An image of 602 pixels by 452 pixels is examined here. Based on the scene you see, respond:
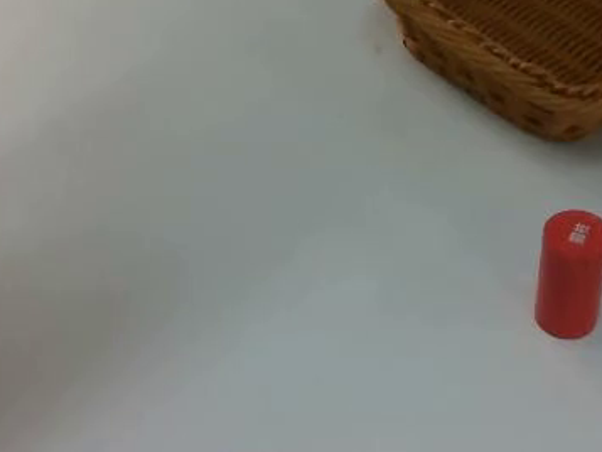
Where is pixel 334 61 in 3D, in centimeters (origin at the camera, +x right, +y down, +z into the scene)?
(2.1, -10.1, 63.3)

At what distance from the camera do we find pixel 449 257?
516 mm

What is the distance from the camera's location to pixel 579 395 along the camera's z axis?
454mm

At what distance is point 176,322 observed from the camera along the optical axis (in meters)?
0.501

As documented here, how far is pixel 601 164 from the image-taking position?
21.72 inches

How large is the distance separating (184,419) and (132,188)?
0.518 ft

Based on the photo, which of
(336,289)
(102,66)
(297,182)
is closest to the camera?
(336,289)

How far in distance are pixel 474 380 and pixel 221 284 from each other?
13.6 centimetres

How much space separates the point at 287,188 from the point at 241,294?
0.077 m

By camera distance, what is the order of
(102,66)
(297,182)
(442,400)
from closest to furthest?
(442,400), (297,182), (102,66)

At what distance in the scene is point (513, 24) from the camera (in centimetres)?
62.6

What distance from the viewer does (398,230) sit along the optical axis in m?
0.532

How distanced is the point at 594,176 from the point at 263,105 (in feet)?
0.639

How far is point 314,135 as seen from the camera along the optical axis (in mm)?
588

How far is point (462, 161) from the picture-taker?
0.563m

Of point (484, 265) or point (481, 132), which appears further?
point (481, 132)

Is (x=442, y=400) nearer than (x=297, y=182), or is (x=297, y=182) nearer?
(x=442, y=400)

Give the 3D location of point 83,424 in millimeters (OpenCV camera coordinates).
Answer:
(-98, 90, 466)

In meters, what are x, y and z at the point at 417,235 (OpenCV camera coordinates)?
(0.060, 0.005, 0.528)

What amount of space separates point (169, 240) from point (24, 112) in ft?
0.486

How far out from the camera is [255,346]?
48.8 centimetres

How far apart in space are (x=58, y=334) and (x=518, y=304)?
8.80 inches
